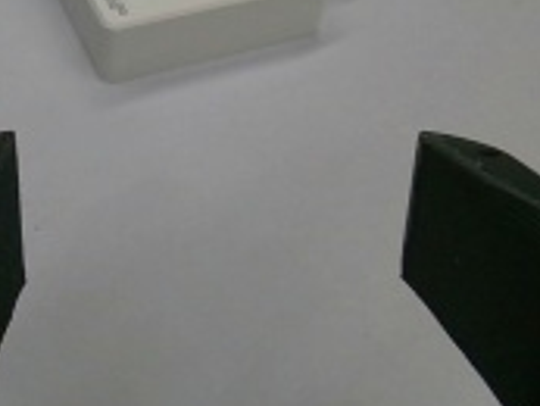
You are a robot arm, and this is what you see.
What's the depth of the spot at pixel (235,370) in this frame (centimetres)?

17.6 centimetres

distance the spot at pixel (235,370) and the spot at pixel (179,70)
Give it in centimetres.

10.7 centimetres

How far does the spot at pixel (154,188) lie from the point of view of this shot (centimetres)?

20.2 centimetres

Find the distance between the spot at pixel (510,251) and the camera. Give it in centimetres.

9.0 centimetres

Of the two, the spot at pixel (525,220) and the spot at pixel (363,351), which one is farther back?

the spot at pixel (363,351)

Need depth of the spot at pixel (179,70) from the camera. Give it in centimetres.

23.1 centimetres

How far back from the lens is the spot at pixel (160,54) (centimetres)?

22.3 centimetres

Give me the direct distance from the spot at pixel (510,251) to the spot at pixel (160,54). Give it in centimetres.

15.9 centimetres

